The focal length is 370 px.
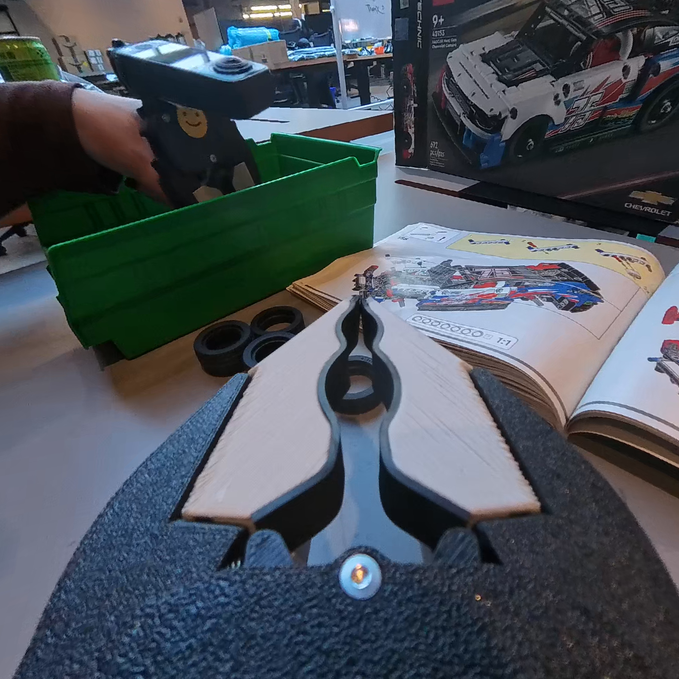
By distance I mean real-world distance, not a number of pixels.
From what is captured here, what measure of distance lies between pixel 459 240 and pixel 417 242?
0.146 ft

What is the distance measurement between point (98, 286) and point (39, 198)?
0.194 meters

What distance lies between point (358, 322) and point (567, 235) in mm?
369

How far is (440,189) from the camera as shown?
0.551 meters

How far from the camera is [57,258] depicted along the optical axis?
0.245 metres

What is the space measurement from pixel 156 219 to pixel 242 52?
3.357 metres

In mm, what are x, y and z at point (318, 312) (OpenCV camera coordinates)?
(-15, -25, 332)

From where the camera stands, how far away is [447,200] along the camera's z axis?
0.509 metres

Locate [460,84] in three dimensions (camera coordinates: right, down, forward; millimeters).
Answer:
(178, -366, 518)

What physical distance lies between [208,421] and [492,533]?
0.060 metres

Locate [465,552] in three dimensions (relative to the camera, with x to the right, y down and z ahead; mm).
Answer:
(20, 33, 57)

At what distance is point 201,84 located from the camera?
0.247 metres

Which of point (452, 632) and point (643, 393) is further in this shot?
point (643, 393)

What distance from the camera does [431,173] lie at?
0.620m

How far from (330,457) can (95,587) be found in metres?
0.040

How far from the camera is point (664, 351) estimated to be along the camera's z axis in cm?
18.9

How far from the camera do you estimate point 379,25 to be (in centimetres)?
271.0

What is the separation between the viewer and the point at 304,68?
2.803 metres

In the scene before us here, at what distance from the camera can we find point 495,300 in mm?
262
